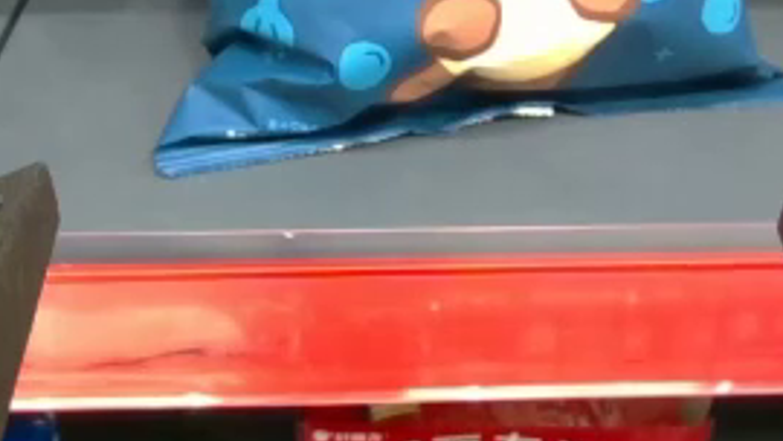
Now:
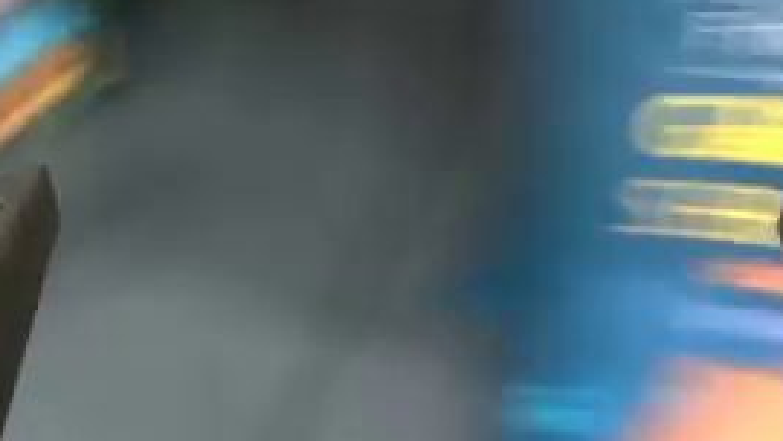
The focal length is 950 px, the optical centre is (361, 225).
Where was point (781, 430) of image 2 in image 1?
out of view
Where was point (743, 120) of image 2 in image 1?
out of view
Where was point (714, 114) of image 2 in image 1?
out of view
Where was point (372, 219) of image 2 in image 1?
out of view
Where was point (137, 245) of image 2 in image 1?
out of view
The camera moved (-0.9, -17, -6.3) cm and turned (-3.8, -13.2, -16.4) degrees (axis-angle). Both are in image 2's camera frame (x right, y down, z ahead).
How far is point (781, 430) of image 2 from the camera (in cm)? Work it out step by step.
In image 1: out of view, so can't triangulate
Estimated depth ≈ 28.4 cm
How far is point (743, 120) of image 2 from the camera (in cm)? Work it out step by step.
In image 1: out of view, so can't triangulate
Estimated depth ≈ 21.2 cm
